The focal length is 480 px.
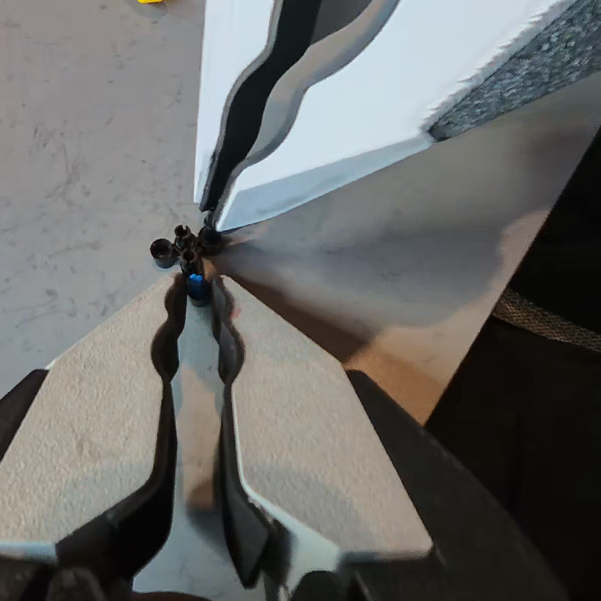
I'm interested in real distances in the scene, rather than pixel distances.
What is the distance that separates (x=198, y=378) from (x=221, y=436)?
0.76 inches

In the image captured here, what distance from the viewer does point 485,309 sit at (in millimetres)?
161

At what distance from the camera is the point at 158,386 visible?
8.7 centimetres

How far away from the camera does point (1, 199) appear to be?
0.152m

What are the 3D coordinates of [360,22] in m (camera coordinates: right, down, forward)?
(0.018, -0.101, 0.188)

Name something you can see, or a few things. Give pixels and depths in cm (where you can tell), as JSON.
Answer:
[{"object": "small black cross-shaped connector", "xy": [183, 249], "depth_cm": 14.5}, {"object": "blue pin", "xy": [196, 287]}]

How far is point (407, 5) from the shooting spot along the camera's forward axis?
3.41 inches

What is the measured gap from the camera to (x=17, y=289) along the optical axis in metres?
0.144

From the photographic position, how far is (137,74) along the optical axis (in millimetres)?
173

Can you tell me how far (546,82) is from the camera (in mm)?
83

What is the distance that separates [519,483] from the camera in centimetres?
23.5

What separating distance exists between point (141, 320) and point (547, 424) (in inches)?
8.25

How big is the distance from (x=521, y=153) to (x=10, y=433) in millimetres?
174

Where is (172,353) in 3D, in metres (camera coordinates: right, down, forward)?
(-0.030, 0.012, 0.105)

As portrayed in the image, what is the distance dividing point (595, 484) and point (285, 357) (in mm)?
202
